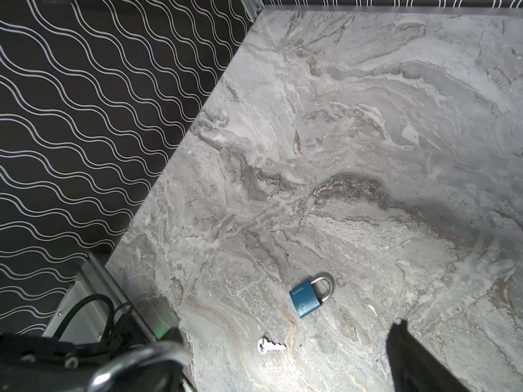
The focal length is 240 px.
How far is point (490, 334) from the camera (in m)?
0.26
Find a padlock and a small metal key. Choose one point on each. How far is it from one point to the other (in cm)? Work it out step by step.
Padlock: pixel (306, 300), depth ≈ 33.2 cm
Small metal key: pixel (266, 345), depth ≈ 34.3 cm
Gap across the image ≈ 8.7 cm
Depth gap = 34.3 - 33.2 = 1.1 cm
Distance = √(gap across the image² + depth gap²) = √(8.7² + 1.1²) = 8.8 cm
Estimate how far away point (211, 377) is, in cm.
36.2
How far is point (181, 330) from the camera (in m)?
0.41
